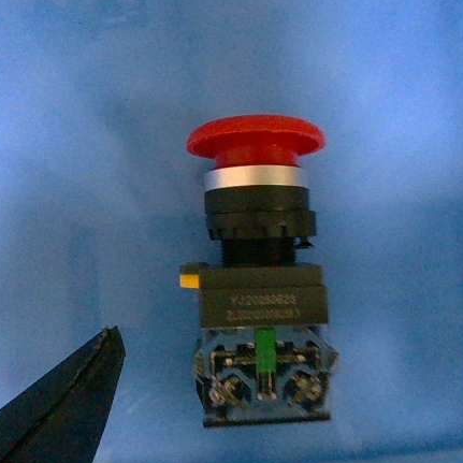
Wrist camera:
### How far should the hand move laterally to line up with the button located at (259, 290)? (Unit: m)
left: 0.006 m

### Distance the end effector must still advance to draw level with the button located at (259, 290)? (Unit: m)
0.012 m

